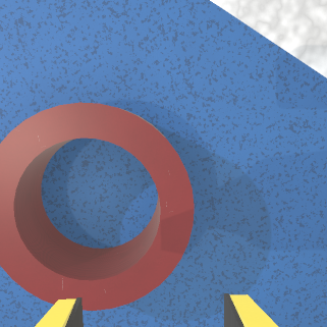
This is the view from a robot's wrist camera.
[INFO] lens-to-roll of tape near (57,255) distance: 21.1 centimetres.
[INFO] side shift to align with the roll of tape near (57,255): Left by 5.5 centimetres.
